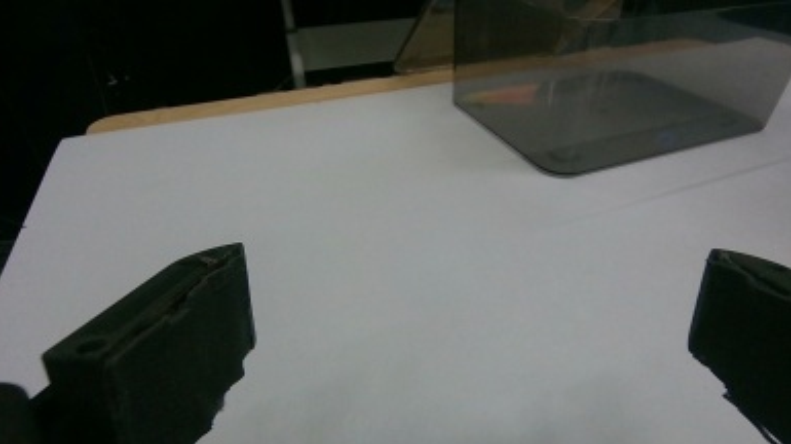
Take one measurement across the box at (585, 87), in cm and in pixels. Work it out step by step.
Physical size ≈ 25.5 cm
Edges: (455, 87), (783, 87)
Size in the image = 783 - 455 = 328 px
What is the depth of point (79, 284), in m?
0.223
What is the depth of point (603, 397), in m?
0.174
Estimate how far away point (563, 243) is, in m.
0.249
